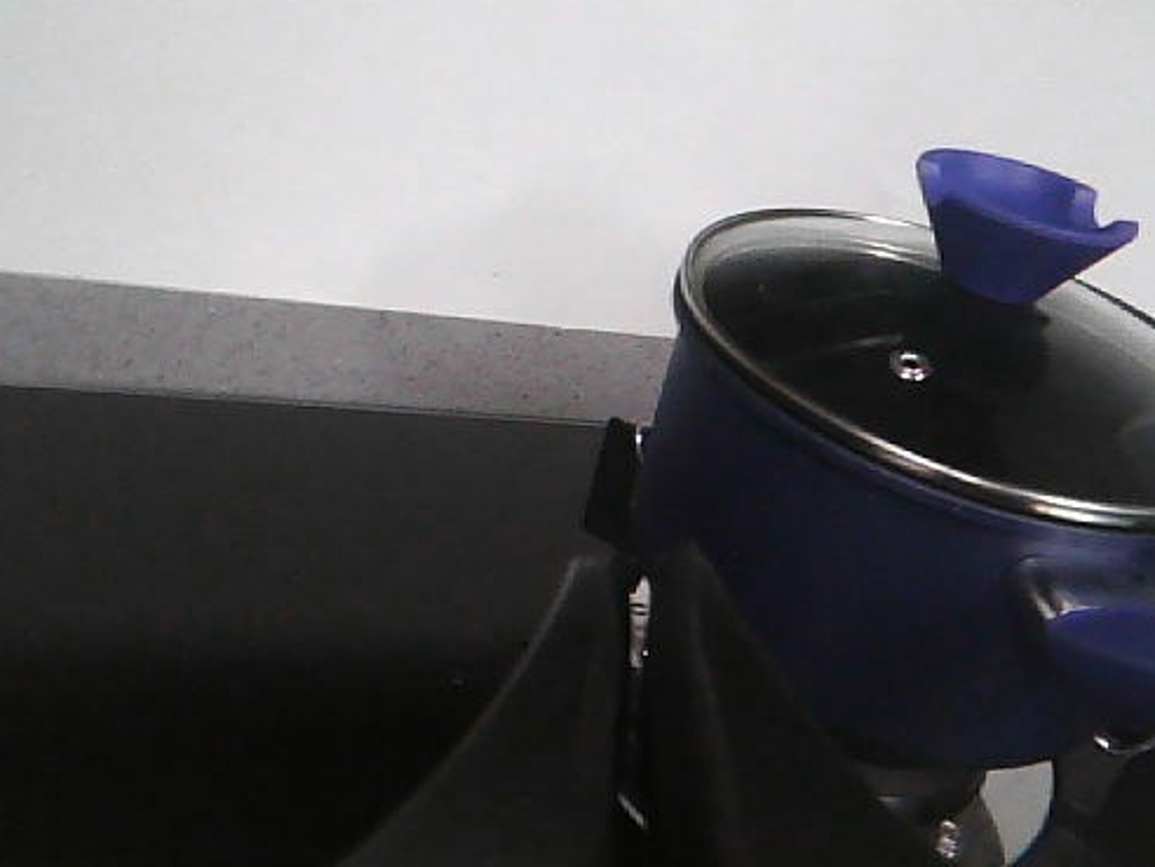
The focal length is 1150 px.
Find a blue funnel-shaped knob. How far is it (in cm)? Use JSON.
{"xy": [1017, 226], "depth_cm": 28.7}
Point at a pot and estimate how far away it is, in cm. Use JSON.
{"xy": [879, 546], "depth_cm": 27.3}
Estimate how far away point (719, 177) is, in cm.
58.0
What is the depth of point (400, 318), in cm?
57.2
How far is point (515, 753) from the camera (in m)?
0.077
